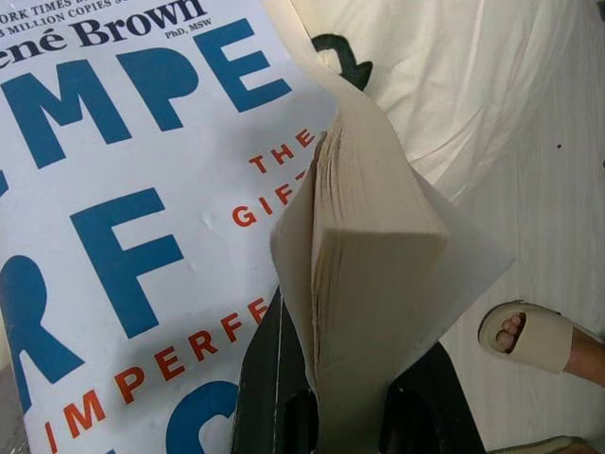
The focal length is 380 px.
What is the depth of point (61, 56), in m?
0.12
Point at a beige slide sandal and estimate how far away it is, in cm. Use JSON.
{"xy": [543, 345], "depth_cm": 65.3}
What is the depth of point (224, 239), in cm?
11.4
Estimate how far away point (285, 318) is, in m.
0.07
